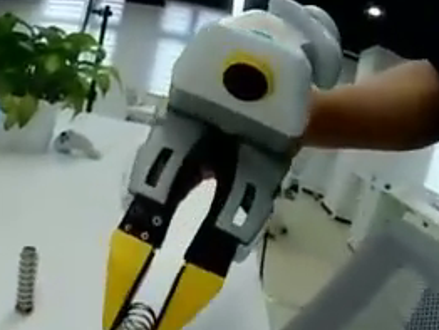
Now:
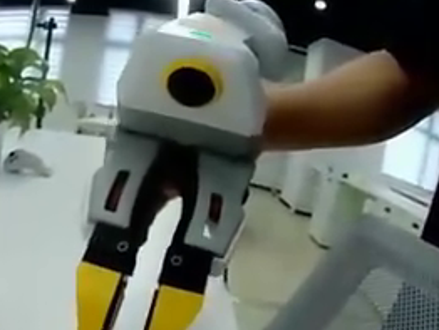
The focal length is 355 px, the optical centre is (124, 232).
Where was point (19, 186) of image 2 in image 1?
[67, 166]
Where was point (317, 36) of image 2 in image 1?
[370, 43]
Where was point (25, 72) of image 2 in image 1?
[82, 56]
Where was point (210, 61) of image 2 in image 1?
[265, 60]
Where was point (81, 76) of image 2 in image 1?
[133, 63]
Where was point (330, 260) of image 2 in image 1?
[357, 257]
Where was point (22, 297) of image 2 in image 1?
[67, 267]
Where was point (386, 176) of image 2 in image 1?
[428, 191]
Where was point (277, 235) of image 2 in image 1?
[315, 240]
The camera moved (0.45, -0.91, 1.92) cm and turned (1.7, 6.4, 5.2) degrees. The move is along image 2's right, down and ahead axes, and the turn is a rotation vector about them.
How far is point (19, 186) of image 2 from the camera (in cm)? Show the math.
Same point in image 1: (67, 166)
Lens distortion: small
With the camera's turn undone = (67, 166) rotated by (-1.7, -6.4, -5.2) degrees = (20, 183)
Disparity in y = 183 - 186 = -3 px, too small to triangulate
Estimated depth: about 71.0 cm
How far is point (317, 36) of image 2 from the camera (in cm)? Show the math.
Same point in image 1: (370, 43)
Lens distortion: too large to triangulate
Estimated depth: about 389.1 cm
